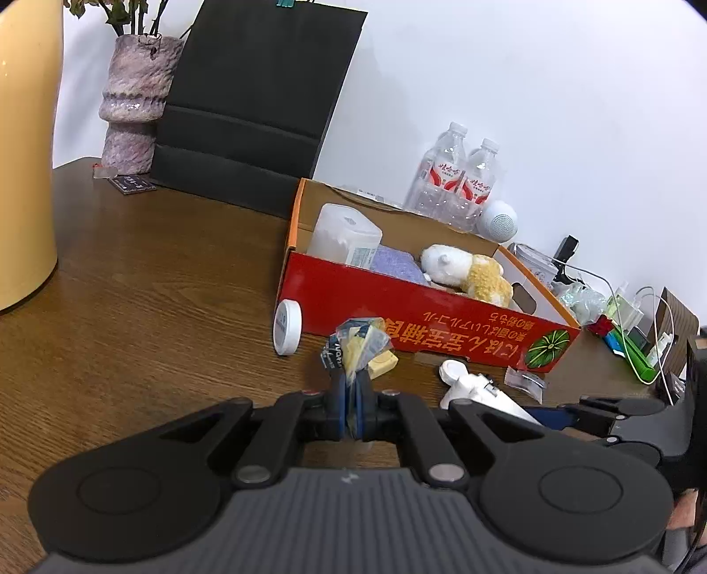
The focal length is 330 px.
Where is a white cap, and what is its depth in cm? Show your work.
Position in the image: (288, 315)
Edge pixels: (285, 355), (288, 299)
Size in pixels = √((288 - 285)² + (355 - 299)²) = 56 px
Actual size ≈ 3.9 cm
Depth = focal length × actual size / size in pixels = 330 × 3.9 / 56 = 23.0 cm
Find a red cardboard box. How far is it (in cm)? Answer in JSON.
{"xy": [423, 317], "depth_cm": 26.5}
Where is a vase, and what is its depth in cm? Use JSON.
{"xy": [143, 62], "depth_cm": 31.9}
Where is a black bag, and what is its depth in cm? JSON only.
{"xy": [261, 72], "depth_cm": 35.9}
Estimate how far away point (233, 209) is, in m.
0.43
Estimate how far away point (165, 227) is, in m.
0.33
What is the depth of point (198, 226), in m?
0.36
